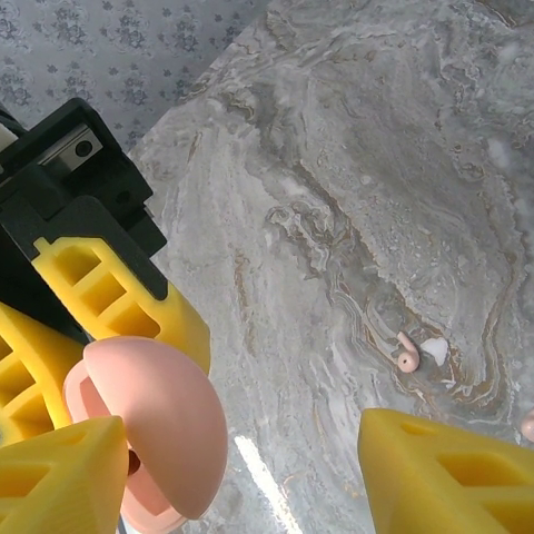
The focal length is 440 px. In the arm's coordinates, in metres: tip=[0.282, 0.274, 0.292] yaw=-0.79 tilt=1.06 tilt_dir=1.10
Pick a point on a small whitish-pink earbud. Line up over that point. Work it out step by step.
Small whitish-pink earbud: pixel (533, 427)
Where the gripper would land: (435, 485)
Gap right in the picture ≈ 0.068 m
Gap up in the picture ≈ 0.031 m
Picture right, in the arm's axes = (cos(yaw), sin(yaw)) = (cos(-0.79), sin(-0.79)) = (0.704, -0.710)
Picture up, in the arm's axes = (-sin(yaw), cos(yaw)) = (0.710, 0.704)
Move = gap right * picture right + gap up * picture up = 0.068 * (0.704, -0.710) + 0.031 * (0.710, 0.704) = (0.070, -0.026) m
Goal = tip + move = (0.282, 0.274) + (0.070, -0.026) = (0.352, 0.248) m
Distance to move = sqrt(0.070^2 + (-0.026)^2) = 0.075 m
Lined up already (within 0.02 m)? 0.075 >= 0.02, so no
